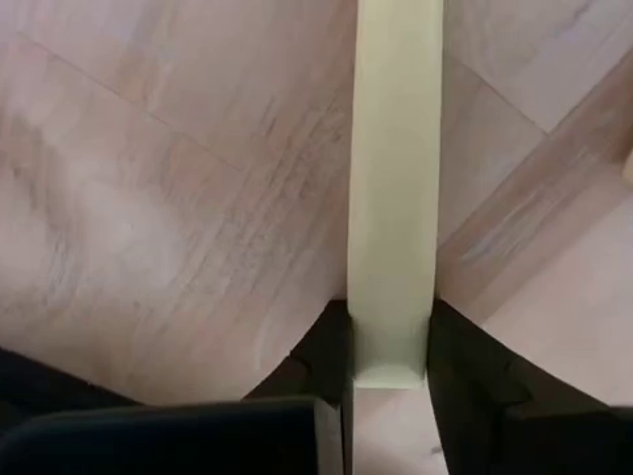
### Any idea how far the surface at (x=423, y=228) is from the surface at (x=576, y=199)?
0.03 metres

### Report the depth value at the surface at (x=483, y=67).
0.08 metres

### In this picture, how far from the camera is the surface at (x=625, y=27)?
0.07 metres

